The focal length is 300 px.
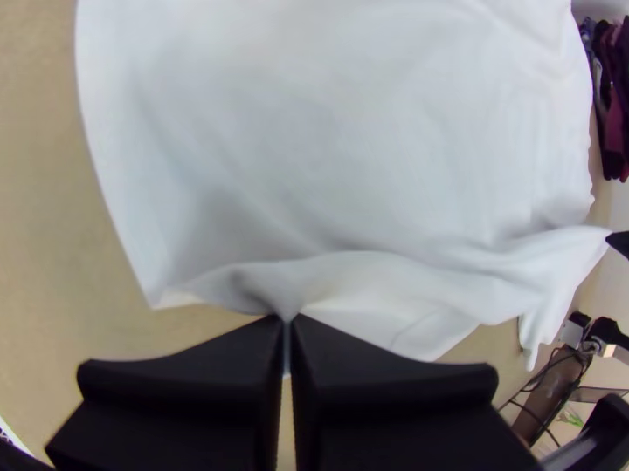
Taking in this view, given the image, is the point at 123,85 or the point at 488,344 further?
the point at 488,344

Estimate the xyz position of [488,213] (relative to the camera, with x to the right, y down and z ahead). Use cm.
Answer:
(16.1, -2.1, 24.5)

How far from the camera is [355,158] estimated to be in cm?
18.5

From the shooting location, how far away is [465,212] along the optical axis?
0.23m

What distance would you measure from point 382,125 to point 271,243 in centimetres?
10.6

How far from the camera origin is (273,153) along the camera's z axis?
6.50 inches

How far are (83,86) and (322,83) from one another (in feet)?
0.46

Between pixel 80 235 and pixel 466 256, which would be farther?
pixel 466 256

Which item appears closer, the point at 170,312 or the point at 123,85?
the point at 123,85

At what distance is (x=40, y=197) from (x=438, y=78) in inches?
11.07

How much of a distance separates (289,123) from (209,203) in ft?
0.21

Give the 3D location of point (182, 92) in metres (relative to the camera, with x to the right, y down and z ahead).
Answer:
(-0.069, -0.078, 0.138)

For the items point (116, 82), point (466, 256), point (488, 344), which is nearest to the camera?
point (116, 82)

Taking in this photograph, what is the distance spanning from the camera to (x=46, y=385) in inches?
5.45

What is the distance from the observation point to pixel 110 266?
5.73 inches

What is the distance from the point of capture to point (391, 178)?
0.20 m

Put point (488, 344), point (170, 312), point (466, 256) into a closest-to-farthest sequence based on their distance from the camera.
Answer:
point (170, 312), point (466, 256), point (488, 344)

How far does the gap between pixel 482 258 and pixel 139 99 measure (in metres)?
0.29

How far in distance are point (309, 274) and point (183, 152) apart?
103 millimetres

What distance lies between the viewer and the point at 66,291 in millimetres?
136

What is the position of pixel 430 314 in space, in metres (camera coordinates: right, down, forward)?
(0.101, 0.067, 0.240)

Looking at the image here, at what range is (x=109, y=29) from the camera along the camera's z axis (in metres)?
0.11

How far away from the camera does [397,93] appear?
185 mm
